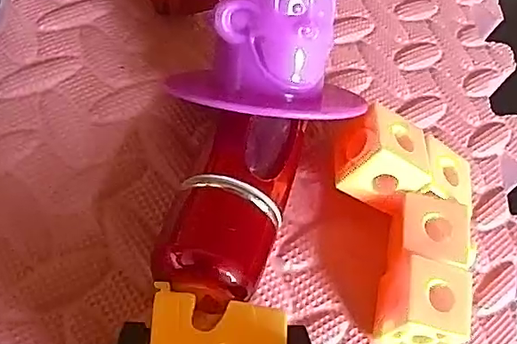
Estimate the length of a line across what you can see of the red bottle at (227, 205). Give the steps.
Real span ~ 2.6 cm
Opposite edges: (180, 186), (279, 226)
Apparent span = sqrt((279 - 180)**2 + (226 - 186)**2) = 107 px
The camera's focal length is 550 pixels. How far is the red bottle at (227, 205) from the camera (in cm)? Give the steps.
Depth = focal length * real span / apparent span = 550 * 2.6 / 107 = 13.4 cm
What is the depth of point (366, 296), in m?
0.149
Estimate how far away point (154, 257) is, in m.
0.128
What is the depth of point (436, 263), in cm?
13.4
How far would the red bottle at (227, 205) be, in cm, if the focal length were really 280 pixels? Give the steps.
Depth = focal length * real span / apparent span = 280 * 2.6 / 107 = 6.8 cm
